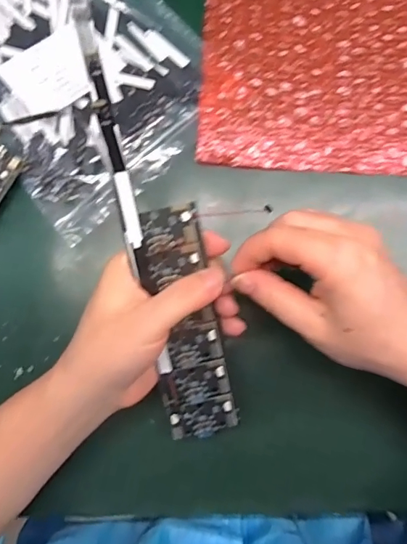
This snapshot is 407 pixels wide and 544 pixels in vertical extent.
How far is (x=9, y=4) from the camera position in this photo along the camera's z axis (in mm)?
306

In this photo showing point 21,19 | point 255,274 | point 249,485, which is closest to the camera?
point 255,274

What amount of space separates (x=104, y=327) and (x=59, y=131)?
0.146m

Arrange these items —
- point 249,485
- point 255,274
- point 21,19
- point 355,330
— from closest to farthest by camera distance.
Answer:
point 355,330 < point 255,274 < point 249,485 < point 21,19

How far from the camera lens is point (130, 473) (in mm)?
287

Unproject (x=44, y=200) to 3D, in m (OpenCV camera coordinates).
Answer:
(-0.101, -0.047, 0.292)

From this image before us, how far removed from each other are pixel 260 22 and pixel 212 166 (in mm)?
107

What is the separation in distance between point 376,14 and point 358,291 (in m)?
0.222

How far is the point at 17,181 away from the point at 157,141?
95 millimetres

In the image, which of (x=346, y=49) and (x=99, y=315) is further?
(x=346, y=49)

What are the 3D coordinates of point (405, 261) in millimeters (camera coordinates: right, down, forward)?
(130, -8, 288)

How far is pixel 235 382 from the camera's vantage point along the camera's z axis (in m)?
0.285

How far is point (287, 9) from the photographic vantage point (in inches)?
11.77

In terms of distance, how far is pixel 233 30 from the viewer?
29.6cm

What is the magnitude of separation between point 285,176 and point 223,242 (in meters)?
0.089

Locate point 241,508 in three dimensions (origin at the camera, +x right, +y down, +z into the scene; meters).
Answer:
(0.023, 0.135, 0.278)

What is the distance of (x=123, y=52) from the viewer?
0.992ft

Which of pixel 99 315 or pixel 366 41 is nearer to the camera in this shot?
pixel 99 315

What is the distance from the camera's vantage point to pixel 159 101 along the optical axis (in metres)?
0.296

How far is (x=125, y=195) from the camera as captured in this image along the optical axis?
0.219m

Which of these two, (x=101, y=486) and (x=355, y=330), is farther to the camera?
(x=101, y=486)

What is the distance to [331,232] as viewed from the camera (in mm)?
197

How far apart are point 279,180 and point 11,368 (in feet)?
0.685
